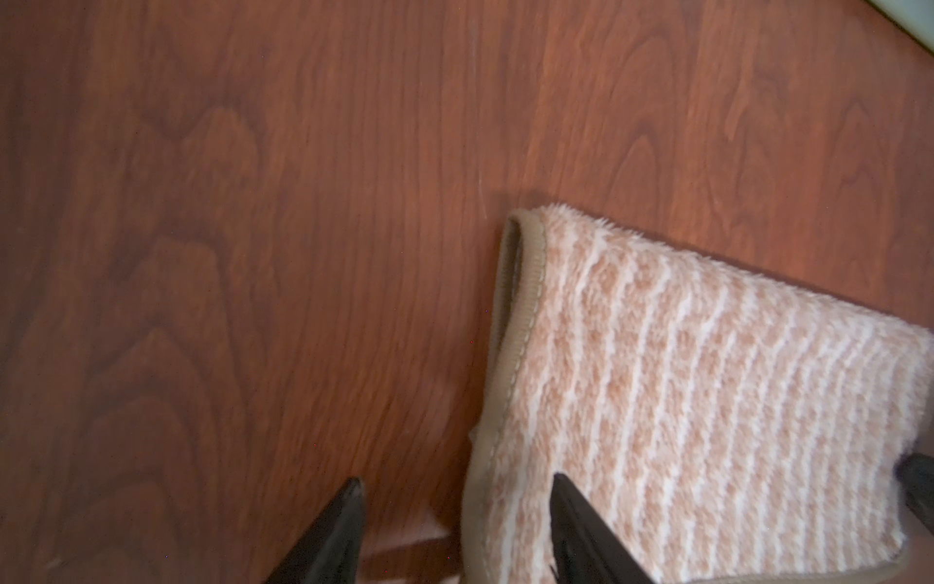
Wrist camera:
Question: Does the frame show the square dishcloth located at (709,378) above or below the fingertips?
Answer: In the frame, the square dishcloth located at (709,378) is above the fingertips.

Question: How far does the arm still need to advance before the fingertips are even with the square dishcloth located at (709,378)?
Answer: 1.2 inches more.

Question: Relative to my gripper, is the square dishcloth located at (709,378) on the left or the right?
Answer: It's right for the square dishcloth located at (709,378).

